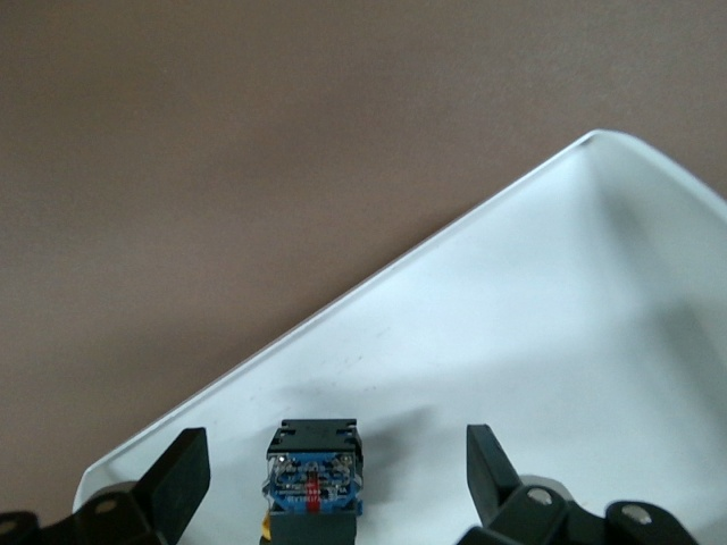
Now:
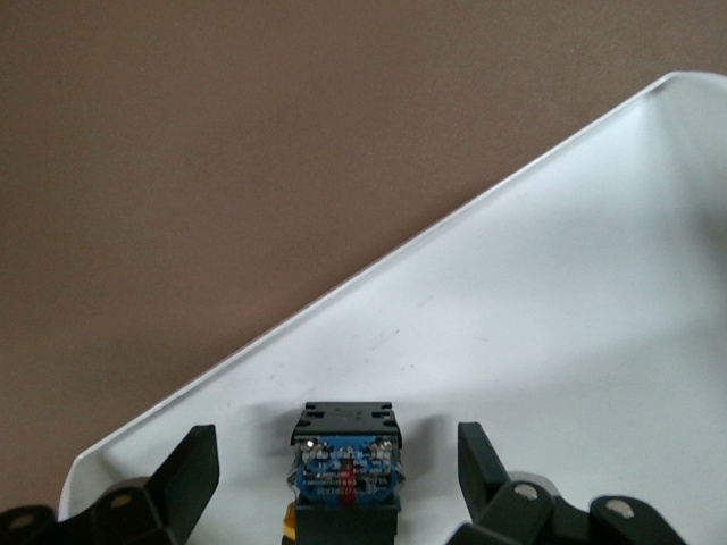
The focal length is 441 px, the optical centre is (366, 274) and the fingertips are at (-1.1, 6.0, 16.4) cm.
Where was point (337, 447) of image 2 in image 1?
[303, 462]
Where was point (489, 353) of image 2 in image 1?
[440, 376]
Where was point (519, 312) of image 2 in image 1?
[466, 340]
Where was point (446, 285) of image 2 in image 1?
[402, 317]
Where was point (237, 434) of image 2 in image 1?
[223, 448]
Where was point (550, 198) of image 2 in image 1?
[492, 239]
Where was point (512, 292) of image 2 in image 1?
[460, 322]
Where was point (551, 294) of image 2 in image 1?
[494, 323]
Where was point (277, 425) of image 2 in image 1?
[257, 440]
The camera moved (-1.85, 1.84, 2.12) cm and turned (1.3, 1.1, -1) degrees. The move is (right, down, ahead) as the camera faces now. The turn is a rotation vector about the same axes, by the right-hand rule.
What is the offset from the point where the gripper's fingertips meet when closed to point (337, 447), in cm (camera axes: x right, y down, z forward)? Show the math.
Same point in image 1: (303, 462)
Lens distortion: small
Without the rotation = (303, 462) rotated by (-1.3, -1.1, 1) degrees = (290, 473)
Shift in x = 290 − 337 = -47 px
Pixels from centre = 290 − 366 = -76 px
Depth = (focal length × move right − pixels from centre × move ahead) ÷ shift = (441 × (-1.85) − (-76) × 2.12) ÷ (-47) = (-815.85 − (-161.12)) ÷ (-47) = -654.73 ÷ (-47) = 13.9 cm
Right of the camera = (x − centre x) × depth ÷ focal length = (337 − 366) × 13.9 ÷ 441 = -0.9 cm
Down from the camera = (y − centre y) × depth ÷ focal length = (447 − 274) × 13.9 ÷ 441 = 5.5 cm
Offset = (right, down, depth) − fingertips = (-0.9, 5.5, 13.9) − (-1.1, 6.0, 16.4) = (0.2, -0.5, -2.5) cm
If I closed now, would that point be between the fingertips? yes
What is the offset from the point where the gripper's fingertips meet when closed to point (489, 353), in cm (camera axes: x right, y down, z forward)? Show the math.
Same point in image 1: (440, 376)
Lens distortion: small
Without the rotation = (440, 376) rotated by (-1.3, -1.1, 1) degrees = (430, 387)
Shift in x = 430 − 489 = -59 px
Pixels from centre = 430 − 366 = 64 px
Depth = (focal length × move right − pixels from centre × move ahead) ÷ shift = (441 × (-1.85) − 64 × 2.12) ÷ (-59) = (-815.85 − 135.68) ÷ (-59) = -951.53 ÷ (-59) = 16.1 cm
Right of the camera = (x − centre x) × depth ÷ focal length = (489 − 366) × 16.1 ÷ 441 = 4.5 cm
Down from the camera = (y − centre y) × depth ÷ focal length = (353 − 274) × 16.1 ÷ 441 = 2.9 cm
Offset = (right, down, depth) − fingertips = (4.5, 2.9, 16.1) − (-1.1, 6.0, 16.4) = (5.6, -3.1, -0.3) cm
If I closed now, would that point be between the fingertips? no
